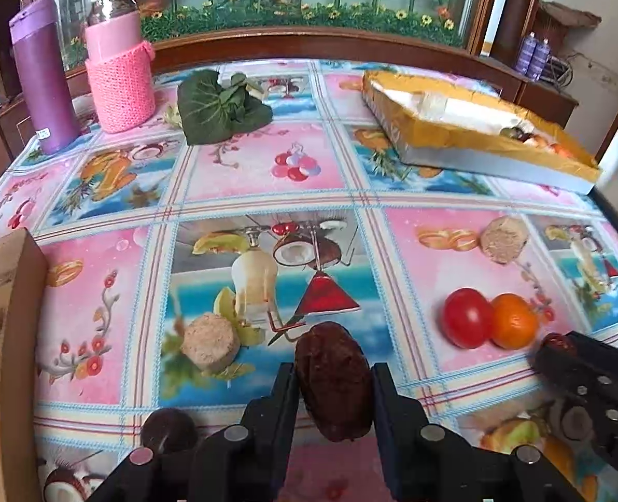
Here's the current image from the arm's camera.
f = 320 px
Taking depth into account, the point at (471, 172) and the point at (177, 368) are 11.9 in apart.
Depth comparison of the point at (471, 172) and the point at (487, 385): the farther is the point at (471, 172).
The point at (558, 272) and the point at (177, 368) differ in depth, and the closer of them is the point at (177, 368).
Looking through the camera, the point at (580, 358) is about 4.5 in away.
